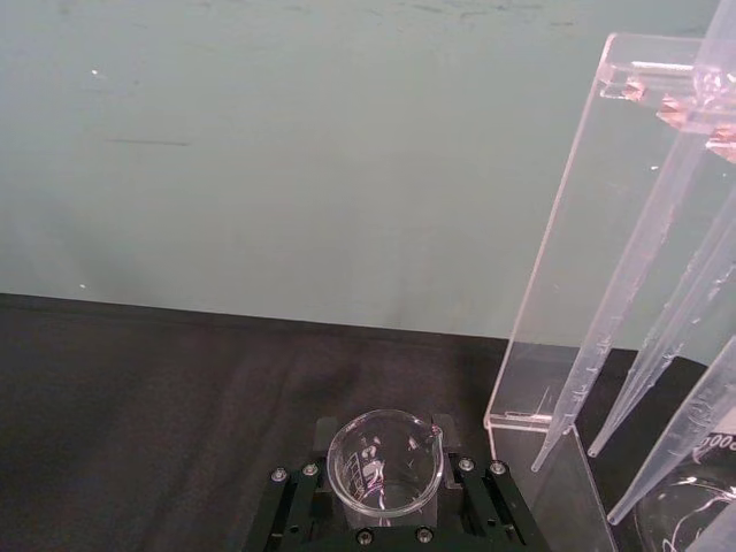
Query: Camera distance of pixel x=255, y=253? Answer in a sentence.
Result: Looking through the camera, pixel x=255, y=253 is about 73.8 centimeters away.
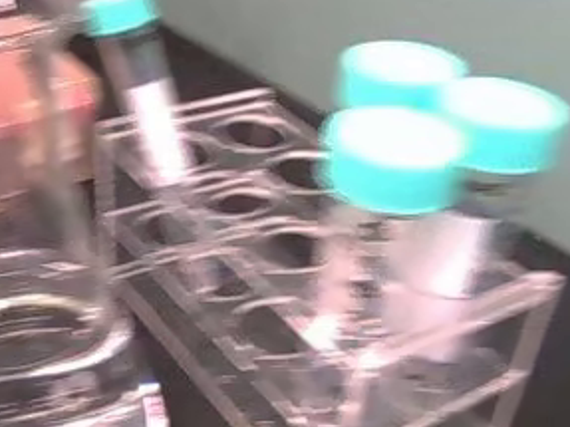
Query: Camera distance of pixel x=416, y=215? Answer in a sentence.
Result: Looking through the camera, pixel x=416, y=215 is about 19.4 centimeters away.
